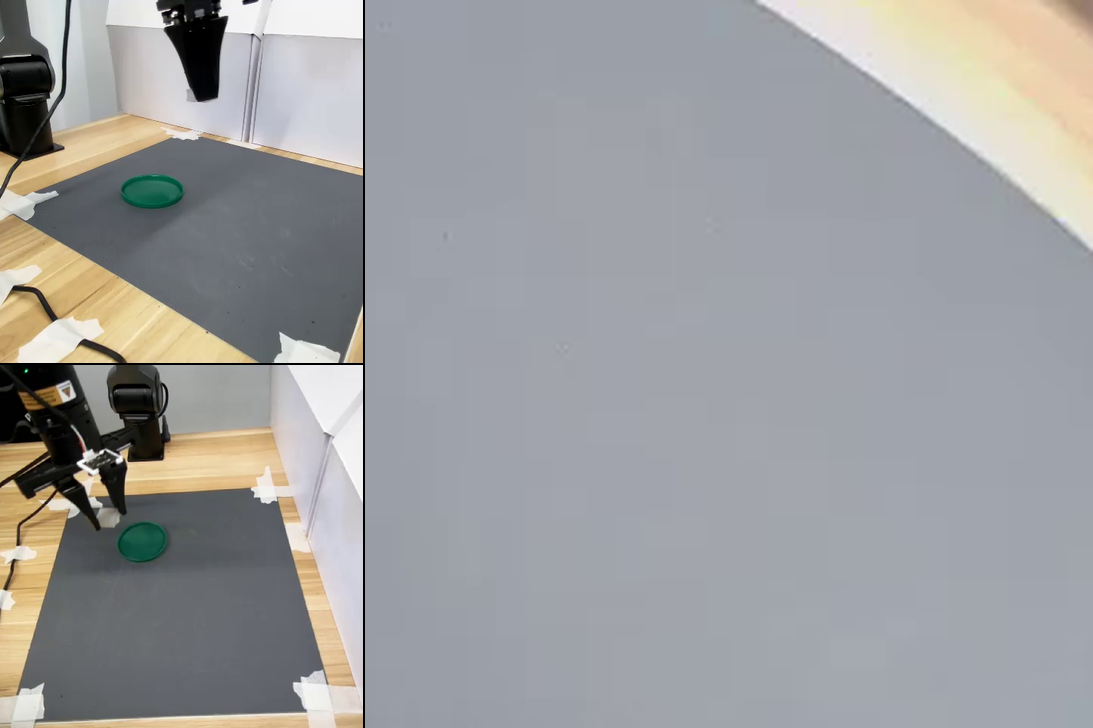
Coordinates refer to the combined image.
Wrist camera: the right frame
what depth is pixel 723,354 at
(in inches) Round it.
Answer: Somewhere near 10 in.
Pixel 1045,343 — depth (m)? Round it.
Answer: About 0.26 m from the camera.
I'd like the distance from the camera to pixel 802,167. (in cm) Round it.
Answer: Looks like 27 cm.
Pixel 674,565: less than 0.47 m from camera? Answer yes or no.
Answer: yes
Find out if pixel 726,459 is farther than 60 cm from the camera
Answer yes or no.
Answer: no
